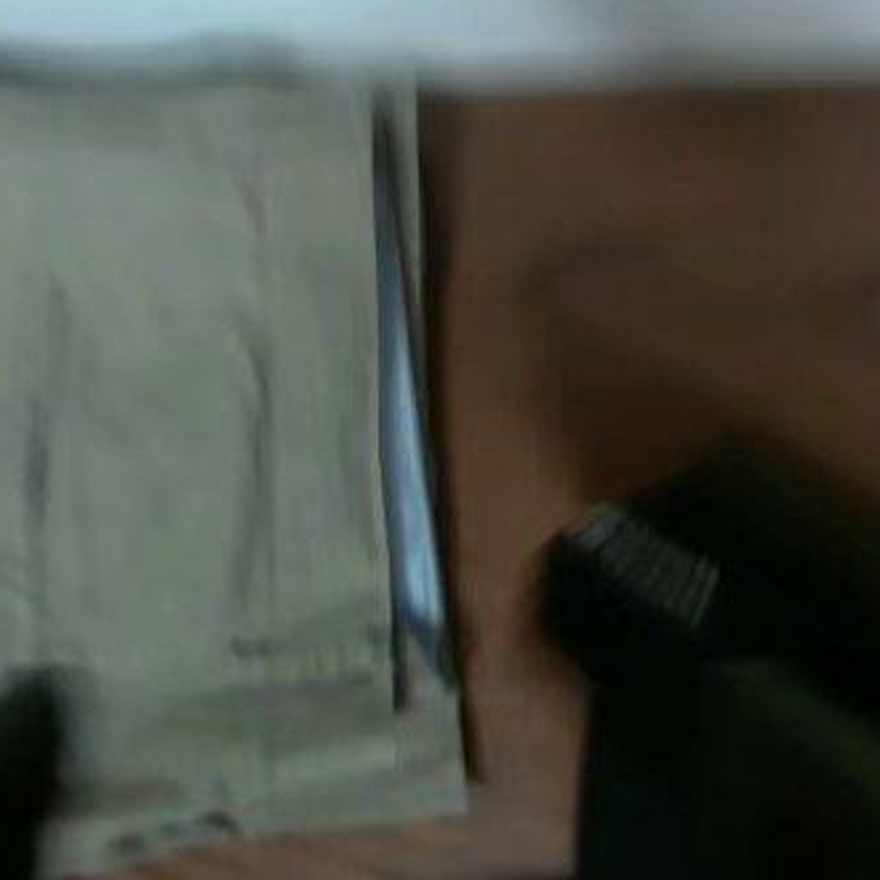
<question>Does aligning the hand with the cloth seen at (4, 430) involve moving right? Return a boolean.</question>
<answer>false</answer>
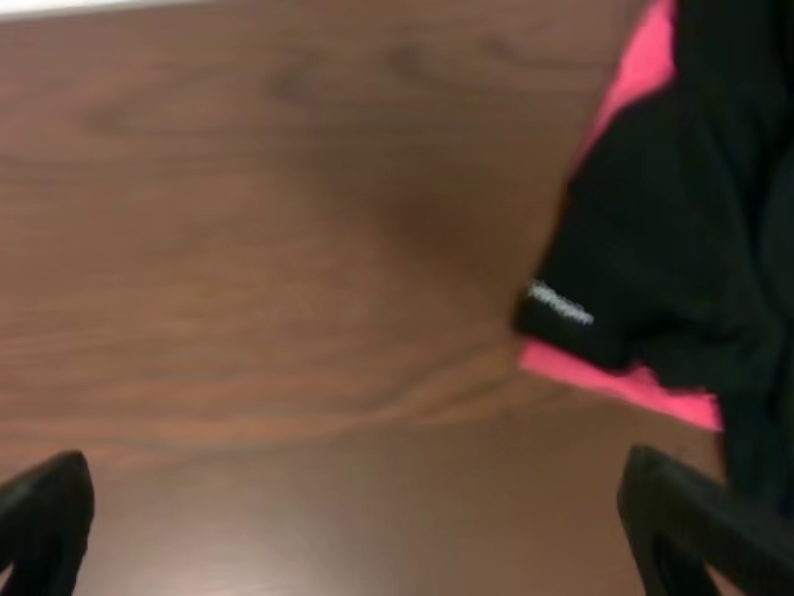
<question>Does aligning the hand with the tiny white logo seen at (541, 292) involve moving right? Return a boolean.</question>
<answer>true</answer>
